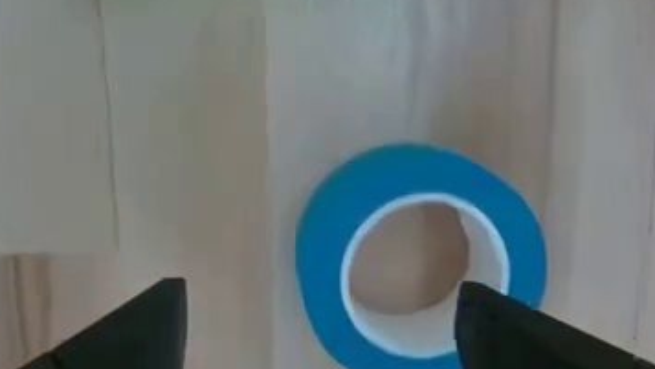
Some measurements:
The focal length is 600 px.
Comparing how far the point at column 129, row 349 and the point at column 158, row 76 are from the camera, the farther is the point at column 158, row 76.
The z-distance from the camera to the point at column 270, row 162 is 17 cm.
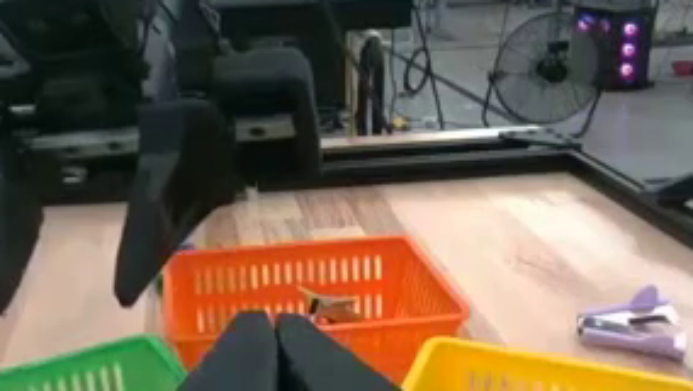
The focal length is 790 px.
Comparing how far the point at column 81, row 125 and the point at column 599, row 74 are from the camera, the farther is the point at column 599, row 74.
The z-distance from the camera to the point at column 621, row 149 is 330 cm.
